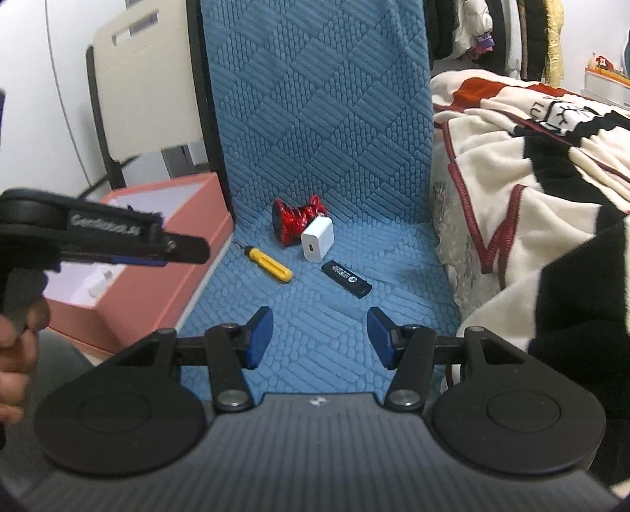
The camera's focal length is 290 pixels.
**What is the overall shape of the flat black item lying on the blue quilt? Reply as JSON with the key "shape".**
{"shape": "rectangular"}

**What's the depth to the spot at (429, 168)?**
approximately 452 mm

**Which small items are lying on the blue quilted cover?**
Screwdriver, red shiny object, white charger, black stick

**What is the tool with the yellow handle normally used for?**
Turning screws

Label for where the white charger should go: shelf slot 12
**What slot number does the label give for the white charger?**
The label gives slot 12 for the white charger.

